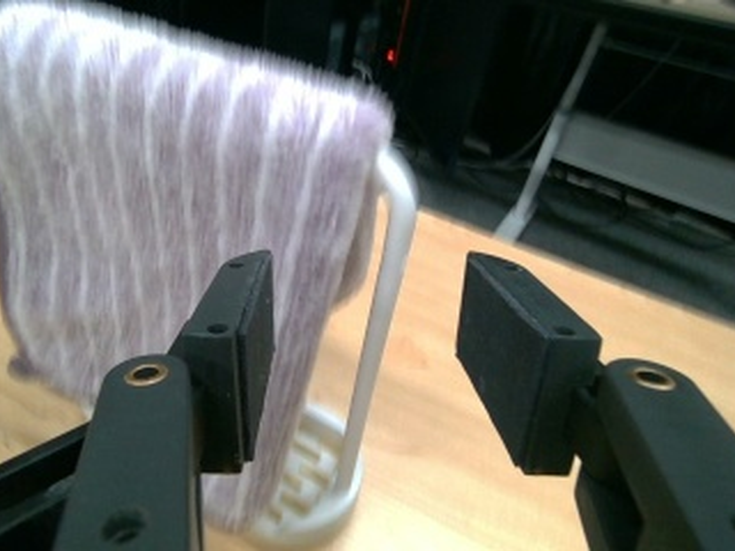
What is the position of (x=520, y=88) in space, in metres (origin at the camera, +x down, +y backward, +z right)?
(-0.678, -1.850, 0.548)

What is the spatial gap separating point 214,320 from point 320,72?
158.0cm

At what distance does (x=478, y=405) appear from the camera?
12.31 inches

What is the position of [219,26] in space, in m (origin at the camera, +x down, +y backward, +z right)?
(-0.725, -1.414, -0.431)

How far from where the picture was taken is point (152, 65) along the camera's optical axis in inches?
5.63

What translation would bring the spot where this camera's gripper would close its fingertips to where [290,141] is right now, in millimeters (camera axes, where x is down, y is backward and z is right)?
(-44, -25, -21)

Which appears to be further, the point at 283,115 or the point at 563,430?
the point at 283,115

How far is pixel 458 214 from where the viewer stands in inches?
66.51

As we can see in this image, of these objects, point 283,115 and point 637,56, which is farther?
point 637,56

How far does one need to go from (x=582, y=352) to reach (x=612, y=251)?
5.756 feet

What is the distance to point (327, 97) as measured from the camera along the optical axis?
138 millimetres

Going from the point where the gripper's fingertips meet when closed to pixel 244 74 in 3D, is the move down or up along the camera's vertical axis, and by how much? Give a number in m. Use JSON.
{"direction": "up", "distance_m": 0.065}

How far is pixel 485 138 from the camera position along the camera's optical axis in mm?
2016

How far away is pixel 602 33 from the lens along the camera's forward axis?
52.21 inches

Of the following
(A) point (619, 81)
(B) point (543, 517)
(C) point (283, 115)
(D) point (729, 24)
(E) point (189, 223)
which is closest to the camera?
(C) point (283, 115)

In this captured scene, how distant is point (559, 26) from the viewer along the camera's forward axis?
170.2 cm

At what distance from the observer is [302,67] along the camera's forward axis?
1.509m

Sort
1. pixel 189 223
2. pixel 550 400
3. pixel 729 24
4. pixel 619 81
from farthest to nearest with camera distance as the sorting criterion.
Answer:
pixel 619 81 → pixel 729 24 → pixel 189 223 → pixel 550 400

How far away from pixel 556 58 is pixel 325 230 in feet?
6.152

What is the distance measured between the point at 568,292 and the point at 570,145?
1270 mm

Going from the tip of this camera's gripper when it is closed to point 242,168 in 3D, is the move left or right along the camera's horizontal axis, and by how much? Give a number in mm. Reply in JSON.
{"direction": "left", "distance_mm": 37}

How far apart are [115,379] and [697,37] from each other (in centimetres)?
102.9

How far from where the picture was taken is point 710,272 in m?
1.653

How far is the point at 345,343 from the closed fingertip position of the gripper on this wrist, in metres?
0.226

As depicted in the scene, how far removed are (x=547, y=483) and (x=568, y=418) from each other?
0.231 meters

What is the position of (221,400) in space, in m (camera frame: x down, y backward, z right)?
(0.019, -0.072, -0.022)

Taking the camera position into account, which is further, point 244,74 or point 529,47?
point 529,47
